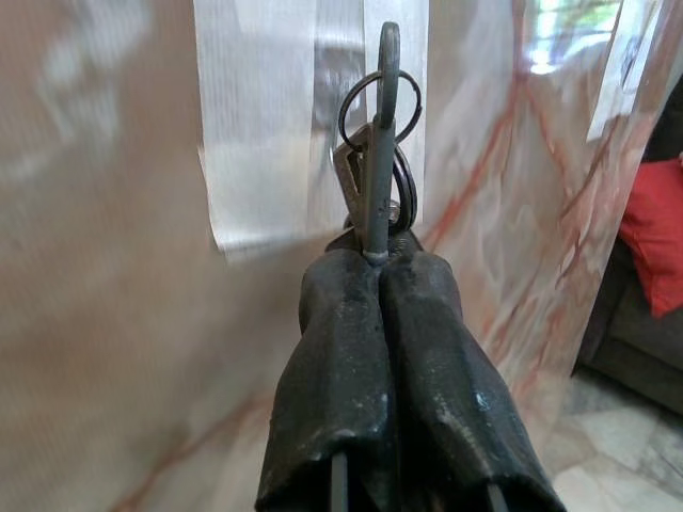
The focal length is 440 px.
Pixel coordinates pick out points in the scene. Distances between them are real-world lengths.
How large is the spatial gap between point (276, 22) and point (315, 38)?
0.01 m

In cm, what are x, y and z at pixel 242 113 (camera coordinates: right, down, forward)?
(-2.6, -3.9, 11.4)

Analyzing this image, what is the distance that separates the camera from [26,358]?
3.83 inches

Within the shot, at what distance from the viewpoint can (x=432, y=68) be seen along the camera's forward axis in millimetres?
161

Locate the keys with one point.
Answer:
(375, 160)

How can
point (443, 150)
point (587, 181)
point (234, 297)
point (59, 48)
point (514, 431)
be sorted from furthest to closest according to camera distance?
point (587, 181), point (443, 150), point (234, 297), point (59, 48), point (514, 431)

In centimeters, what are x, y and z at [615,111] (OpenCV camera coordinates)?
(21.9, -12.0, 33.9)

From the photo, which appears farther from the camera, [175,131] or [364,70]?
[364,70]

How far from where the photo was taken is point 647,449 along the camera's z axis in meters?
1.08

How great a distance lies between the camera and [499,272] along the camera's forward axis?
0.918ft

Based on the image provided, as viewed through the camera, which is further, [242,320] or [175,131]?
[242,320]

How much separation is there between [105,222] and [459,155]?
5.97 inches

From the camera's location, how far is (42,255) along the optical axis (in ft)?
0.30

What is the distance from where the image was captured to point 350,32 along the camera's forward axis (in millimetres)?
129

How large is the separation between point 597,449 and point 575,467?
10.0 cm

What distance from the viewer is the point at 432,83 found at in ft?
0.54

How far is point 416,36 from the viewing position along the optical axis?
149mm

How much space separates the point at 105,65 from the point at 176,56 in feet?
0.05
